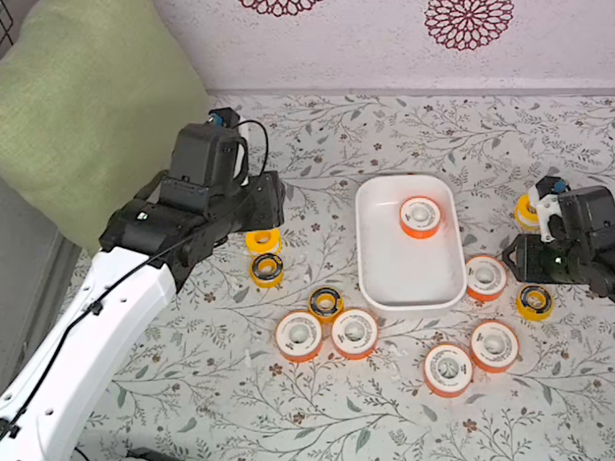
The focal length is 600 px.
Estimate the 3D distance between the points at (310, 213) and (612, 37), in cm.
69.5
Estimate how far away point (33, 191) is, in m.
0.797
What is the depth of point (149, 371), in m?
0.878
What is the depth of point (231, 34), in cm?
117.8
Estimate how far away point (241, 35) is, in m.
1.183
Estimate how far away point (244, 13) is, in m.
1.139
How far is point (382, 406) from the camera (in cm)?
84.7
